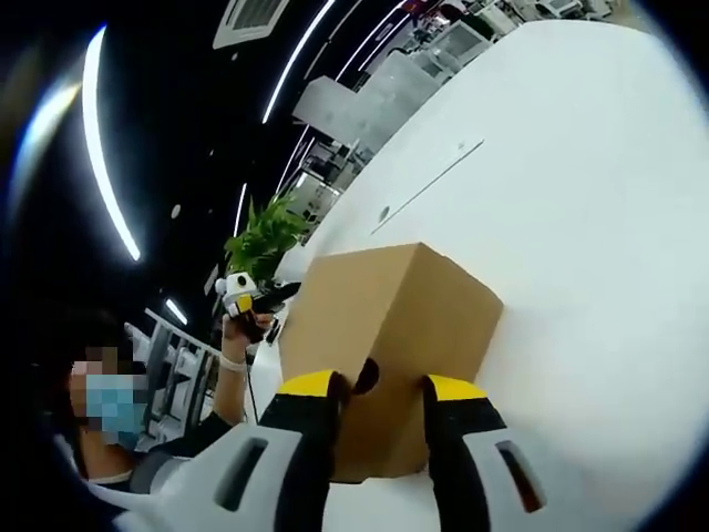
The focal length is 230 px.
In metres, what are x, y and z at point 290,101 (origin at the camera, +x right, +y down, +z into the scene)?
(-1.766, -3.733, 3.921)

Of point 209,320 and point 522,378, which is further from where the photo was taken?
point 209,320

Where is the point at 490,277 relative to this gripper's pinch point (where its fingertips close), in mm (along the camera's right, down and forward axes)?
(89, -49, 50)

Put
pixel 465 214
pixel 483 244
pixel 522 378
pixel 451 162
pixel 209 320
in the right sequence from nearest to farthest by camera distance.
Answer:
1. pixel 522 378
2. pixel 483 244
3. pixel 465 214
4. pixel 451 162
5. pixel 209 320

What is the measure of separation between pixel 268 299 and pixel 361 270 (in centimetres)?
35.6

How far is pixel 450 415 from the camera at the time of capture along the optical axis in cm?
7.1

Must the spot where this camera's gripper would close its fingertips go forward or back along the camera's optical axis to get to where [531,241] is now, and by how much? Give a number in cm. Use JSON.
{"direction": "forward", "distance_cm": 2.5}

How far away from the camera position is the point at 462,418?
68 millimetres

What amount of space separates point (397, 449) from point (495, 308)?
0.366 feet

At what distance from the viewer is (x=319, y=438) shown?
6.0 cm

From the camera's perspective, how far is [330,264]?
9.83 inches

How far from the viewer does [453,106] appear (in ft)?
1.37

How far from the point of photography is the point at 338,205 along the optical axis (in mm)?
1057

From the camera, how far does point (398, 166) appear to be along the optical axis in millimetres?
545

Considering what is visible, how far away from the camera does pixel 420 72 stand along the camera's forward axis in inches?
25.49

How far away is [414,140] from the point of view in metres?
0.54

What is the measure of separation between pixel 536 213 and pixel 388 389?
17.6 cm

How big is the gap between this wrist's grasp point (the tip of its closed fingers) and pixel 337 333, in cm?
3.8

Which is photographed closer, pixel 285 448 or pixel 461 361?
pixel 285 448

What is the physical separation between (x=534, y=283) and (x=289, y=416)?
0.551 ft

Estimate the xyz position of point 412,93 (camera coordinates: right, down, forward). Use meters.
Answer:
(0.168, -0.710, 0.727)

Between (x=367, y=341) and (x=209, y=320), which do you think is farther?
(x=209, y=320)

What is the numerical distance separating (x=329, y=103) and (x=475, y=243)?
534.7 cm

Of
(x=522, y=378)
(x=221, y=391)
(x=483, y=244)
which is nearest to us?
(x=522, y=378)

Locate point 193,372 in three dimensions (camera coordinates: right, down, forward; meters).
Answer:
(-1.732, 1.000, 1.616)

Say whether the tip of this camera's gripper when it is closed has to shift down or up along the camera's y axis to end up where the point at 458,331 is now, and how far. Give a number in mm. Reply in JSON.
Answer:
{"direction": "up", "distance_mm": 21}

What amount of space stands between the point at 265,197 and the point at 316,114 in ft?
7.71
